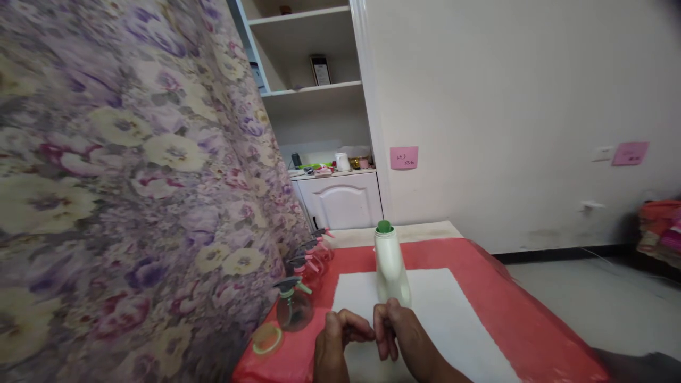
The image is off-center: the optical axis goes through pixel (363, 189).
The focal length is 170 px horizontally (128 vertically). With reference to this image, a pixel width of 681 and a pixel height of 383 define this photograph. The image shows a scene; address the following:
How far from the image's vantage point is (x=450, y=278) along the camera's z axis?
552 mm

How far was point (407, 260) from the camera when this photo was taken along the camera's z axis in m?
0.676

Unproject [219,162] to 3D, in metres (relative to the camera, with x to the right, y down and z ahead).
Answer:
(-0.349, -0.086, 0.420)

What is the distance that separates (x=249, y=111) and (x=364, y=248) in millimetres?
856

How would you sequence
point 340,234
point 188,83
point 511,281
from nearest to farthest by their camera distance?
1. point 188,83
2. point 511,281
3. point 340,234

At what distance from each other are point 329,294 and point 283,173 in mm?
618

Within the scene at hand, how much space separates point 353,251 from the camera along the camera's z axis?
2.528ft

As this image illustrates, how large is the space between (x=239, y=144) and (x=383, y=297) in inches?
29.67

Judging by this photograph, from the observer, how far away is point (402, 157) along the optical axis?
2.806 feet

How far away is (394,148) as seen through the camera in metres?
0.836

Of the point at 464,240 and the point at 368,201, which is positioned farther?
the point at 368,201

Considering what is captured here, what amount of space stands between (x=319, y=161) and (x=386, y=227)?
90.1cm

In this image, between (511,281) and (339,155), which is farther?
(339,155)

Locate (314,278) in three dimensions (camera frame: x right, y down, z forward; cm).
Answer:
(-15.1, 36.7, 53.9)

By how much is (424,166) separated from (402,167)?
105 mm

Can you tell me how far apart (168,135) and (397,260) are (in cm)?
63.8

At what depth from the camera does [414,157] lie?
853mm

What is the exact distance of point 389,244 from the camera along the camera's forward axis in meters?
0.458

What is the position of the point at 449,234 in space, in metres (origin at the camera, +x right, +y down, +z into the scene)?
(0.416, 0.290, 0.836)

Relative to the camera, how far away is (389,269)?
41.3 cm

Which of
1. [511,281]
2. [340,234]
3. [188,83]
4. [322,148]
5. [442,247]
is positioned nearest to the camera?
[188,83]

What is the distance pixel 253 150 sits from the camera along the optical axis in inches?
25.82

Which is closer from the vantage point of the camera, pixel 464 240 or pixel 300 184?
pixel 464 240
